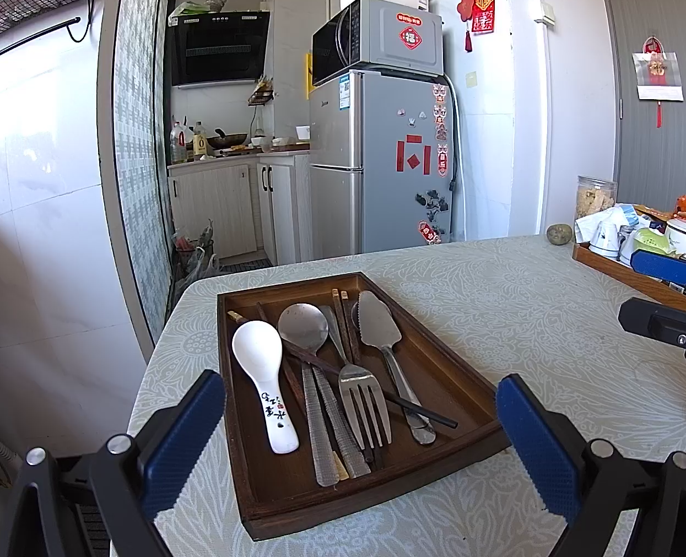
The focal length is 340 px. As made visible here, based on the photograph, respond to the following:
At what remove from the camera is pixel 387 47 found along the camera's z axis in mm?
851

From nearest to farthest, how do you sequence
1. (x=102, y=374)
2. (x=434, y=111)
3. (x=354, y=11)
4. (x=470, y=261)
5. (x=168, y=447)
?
1. (x=168, y=447)
2. (x=470, y=261)
3. (x=102, y=374)
4. (x=354, y=11)
5. (x=434, y=111)

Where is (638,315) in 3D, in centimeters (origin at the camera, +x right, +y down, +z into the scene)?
(14.8, 1.9, 12.1)

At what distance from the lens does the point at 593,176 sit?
111.9cm

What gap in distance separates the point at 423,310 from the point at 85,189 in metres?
0.64

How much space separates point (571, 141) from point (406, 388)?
1261 mm

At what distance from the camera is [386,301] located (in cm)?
34.7

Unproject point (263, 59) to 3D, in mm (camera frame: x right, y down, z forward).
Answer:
(-622, -1663, 2136)

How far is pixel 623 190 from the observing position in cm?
119.9

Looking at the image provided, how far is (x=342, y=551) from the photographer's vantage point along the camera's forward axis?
132 mm

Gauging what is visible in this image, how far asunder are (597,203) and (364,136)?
664 mm

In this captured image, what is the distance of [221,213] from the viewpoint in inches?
81.94

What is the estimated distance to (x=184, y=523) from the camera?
0.460 ft

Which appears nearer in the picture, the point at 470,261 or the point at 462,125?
the point at 470,261

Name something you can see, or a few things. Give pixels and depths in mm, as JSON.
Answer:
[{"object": "metal spoon", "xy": [303, 327], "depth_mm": 304}, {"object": "small round fruit", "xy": [560, 234], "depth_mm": 588}, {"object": "fridge", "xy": [383, 162], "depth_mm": 992}, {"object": "dark wooden tray", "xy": [273, 487], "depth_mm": 164}, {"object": "metal fork", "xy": [357, 376], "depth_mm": 222}, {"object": "white ceramic spoon", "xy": [265, 382], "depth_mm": 235}]

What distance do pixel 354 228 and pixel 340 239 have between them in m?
0.10

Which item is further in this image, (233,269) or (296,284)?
(233,269)

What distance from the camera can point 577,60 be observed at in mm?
877
